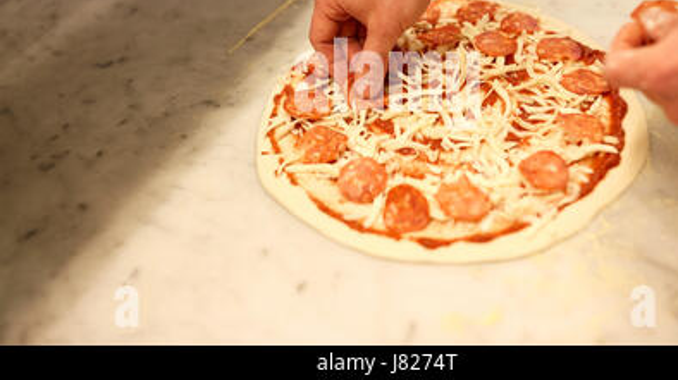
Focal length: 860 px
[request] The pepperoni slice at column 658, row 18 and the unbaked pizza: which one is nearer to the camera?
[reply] pepperoni slice
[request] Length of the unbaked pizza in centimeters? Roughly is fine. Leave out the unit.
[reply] 33
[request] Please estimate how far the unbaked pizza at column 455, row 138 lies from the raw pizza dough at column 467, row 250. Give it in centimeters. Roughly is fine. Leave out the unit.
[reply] 11
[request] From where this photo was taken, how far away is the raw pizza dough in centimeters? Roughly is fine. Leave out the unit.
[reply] 66
